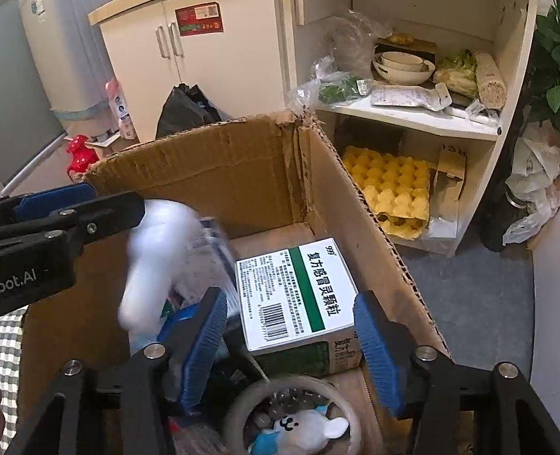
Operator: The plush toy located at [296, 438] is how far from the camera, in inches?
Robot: ~6 in.
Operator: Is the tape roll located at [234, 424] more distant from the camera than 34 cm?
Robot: No.
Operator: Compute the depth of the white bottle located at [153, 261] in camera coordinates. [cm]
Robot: ~20 cm.
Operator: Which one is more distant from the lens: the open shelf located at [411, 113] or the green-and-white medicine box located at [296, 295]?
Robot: The open shelf.
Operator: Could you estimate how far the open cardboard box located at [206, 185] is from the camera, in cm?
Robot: ~28 cm.
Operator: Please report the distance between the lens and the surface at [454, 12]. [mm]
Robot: ~566 mm.
